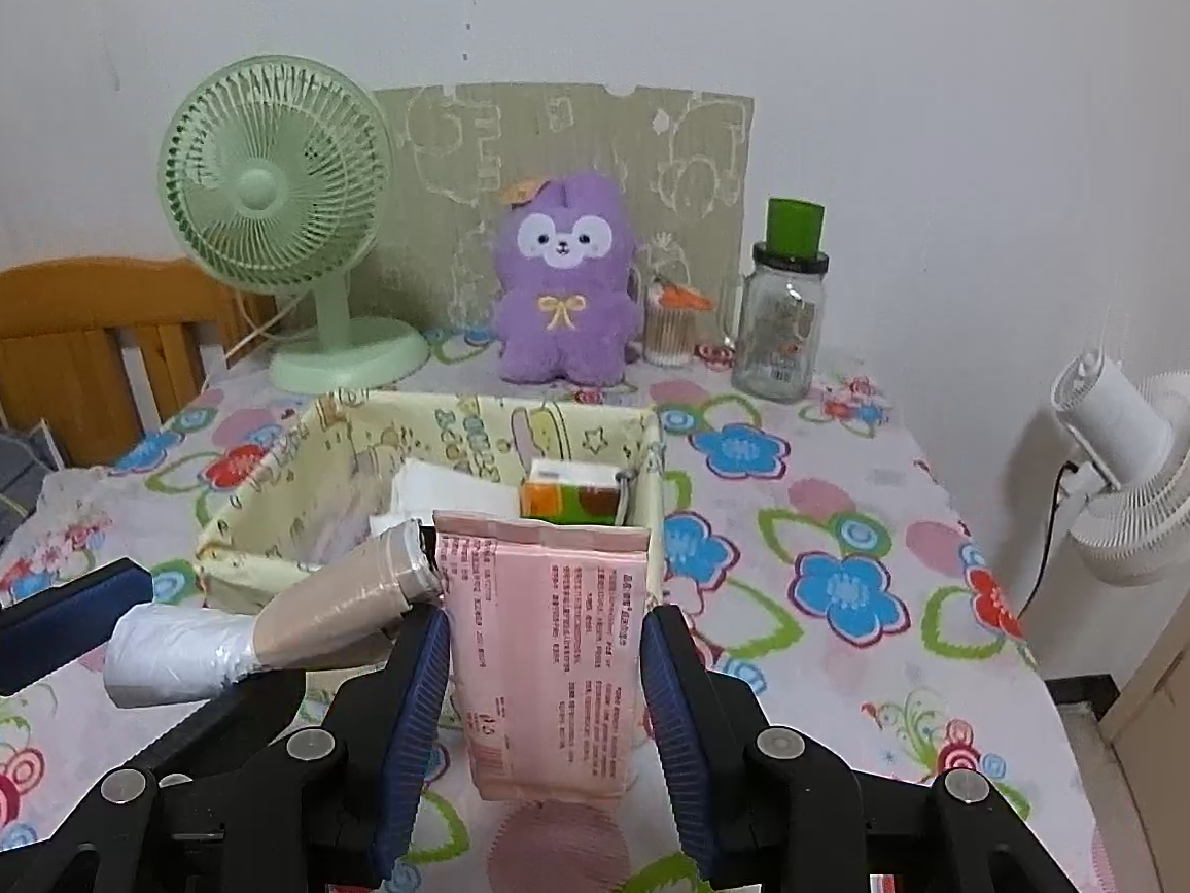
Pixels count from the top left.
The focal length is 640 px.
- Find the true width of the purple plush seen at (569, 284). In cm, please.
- 12.9 cm
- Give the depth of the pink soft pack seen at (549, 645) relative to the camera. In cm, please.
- 12.0 cm
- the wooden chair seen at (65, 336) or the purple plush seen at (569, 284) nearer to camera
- the purple plush
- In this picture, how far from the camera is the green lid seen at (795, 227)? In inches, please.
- 19.5 in
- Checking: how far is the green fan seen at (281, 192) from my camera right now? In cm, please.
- 44.4 cm
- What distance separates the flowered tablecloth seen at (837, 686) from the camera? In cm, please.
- 29.5 cm
